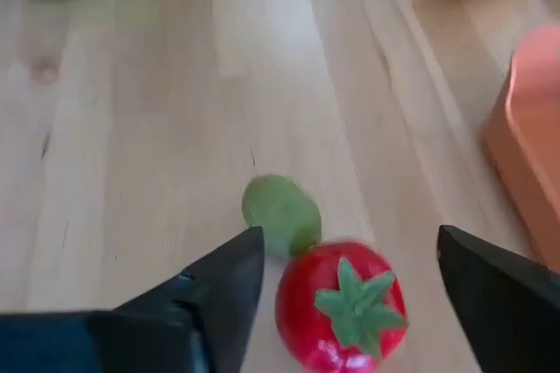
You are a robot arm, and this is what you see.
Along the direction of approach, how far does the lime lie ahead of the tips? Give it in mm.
88 millimeters
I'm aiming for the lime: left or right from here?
Left
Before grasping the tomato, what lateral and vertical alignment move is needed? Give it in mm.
0 millimeters left / 48 millimeters down
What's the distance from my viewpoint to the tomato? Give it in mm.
154 millimeters
